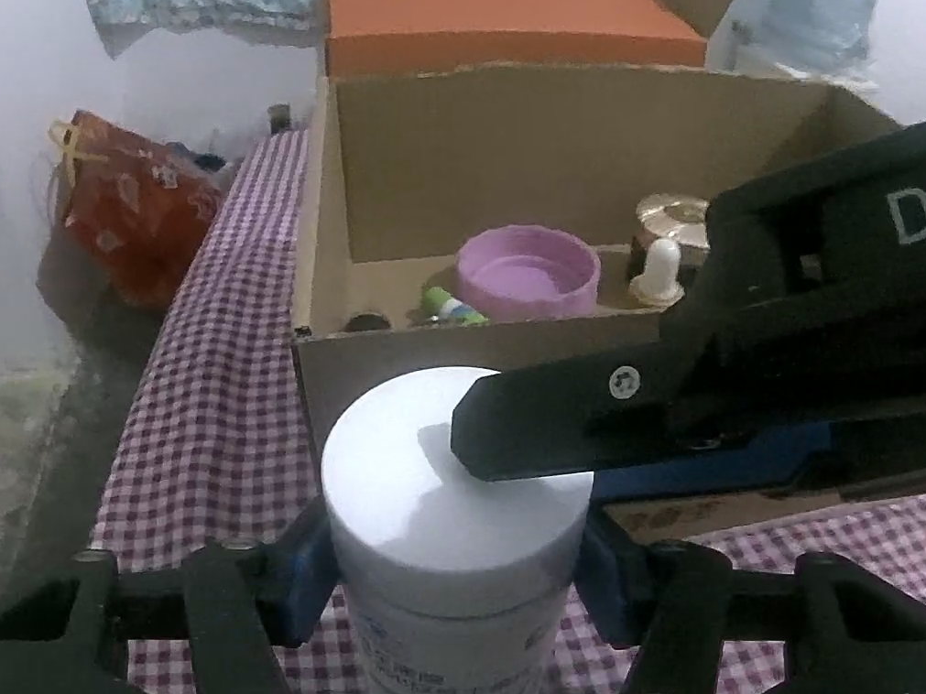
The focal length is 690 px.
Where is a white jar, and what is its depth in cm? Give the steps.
Position in the image: (400, 483)
Endpoints: (333, 535), (583, 530)
Size in pixels = √((583 − 333)² + (535 − 530)²) = 250 px
Real size ≈ 4.3 cm
Distance from the camera = focal length × real size / size in pixels = 690 × 4.3 / 250 = 11.9 cm
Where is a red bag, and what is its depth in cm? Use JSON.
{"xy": [135, 209], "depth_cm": 90.5}
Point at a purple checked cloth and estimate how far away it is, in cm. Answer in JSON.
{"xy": [217, 346], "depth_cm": 32.7}
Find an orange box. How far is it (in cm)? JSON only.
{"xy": [510, 16], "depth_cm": 67.0}
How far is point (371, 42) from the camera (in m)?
0.63
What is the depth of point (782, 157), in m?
0.38
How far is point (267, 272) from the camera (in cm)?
38.3
